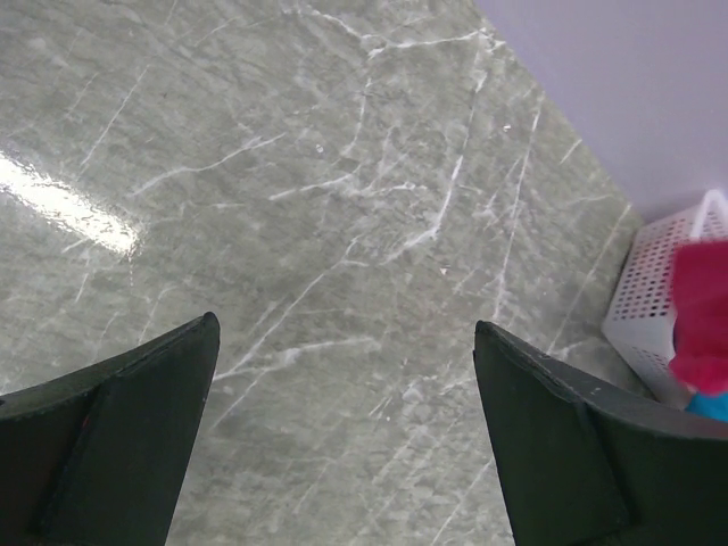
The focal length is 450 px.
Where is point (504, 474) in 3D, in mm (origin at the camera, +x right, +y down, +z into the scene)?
(38, 53, 118)

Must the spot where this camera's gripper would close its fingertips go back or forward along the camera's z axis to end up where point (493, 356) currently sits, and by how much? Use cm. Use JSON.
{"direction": "back", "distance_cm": 2.2}

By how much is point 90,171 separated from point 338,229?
0.633 feet

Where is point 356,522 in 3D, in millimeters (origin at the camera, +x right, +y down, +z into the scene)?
(-5, 224, 401)

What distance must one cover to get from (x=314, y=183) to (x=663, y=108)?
433 mm

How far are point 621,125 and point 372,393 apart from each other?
464mm

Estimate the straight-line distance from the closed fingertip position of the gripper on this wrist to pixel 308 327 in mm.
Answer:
236

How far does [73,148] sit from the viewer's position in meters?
0.292

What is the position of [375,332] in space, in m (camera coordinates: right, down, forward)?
(0.013, 0.053, 0.417)

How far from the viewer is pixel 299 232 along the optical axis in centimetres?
37.8

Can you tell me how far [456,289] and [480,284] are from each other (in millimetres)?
37

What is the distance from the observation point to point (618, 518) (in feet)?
0.222

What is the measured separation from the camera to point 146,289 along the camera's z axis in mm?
314

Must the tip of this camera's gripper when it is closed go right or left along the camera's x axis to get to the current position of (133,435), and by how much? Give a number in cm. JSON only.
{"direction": "left", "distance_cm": 4.4}

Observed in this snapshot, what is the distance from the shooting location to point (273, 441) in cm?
36.1

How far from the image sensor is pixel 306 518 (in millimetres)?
375

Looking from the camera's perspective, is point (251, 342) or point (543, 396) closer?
point (543, 396)

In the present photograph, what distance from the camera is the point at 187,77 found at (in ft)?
1.089

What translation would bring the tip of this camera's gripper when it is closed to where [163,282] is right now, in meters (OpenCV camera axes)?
(-0.138, -0.013, 0.171)

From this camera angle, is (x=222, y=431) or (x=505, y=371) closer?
(x=505, y=371)

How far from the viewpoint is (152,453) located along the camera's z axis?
104 millimetres

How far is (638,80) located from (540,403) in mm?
552

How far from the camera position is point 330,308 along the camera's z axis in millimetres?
392

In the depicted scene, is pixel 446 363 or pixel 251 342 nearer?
pixel 251 342

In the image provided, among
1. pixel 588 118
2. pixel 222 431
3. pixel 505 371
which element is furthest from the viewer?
pixel 588 118

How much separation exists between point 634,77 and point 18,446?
0.620 meters

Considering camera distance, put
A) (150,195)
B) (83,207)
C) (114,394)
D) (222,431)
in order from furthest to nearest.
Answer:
1. (222,431)
2. (150,195)
3. (83,207)
4. (114,394)
